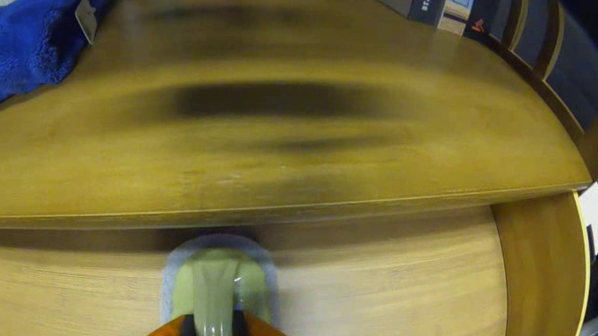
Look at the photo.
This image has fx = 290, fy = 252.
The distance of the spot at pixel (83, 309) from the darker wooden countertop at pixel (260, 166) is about 7.1 inches.
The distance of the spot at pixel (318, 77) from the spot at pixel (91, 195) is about 4.2 inches.
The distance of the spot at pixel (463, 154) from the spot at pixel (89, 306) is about 9.7 inches.
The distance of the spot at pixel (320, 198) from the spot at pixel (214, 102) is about 2.3 inches.
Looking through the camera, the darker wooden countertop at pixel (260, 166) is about 3.7 inches away.
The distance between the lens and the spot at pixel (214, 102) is 4.3 inches.
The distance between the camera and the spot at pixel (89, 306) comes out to 5.6 inches.
